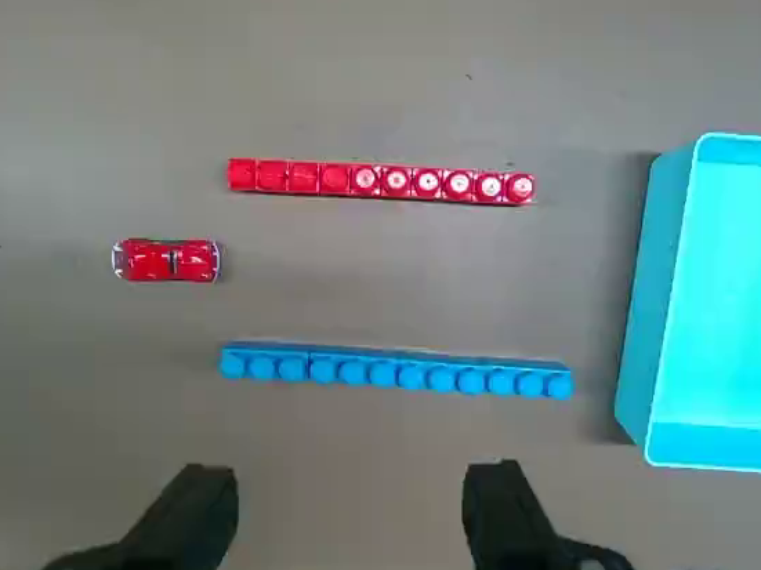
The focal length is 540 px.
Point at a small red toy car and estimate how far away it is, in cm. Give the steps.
Pixel: (166, 261)
Endpoints: (112, 260), (221, 260)
Apparent size = 221 - 112 = 109 px
Actual size ≈ 12.1 cm
Depth = focal length × actual size / apparent size = 540 × 12.1 / 109 = 59.9 cm
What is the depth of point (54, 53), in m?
0.558
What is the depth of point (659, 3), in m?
0.546
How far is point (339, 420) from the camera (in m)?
0.622
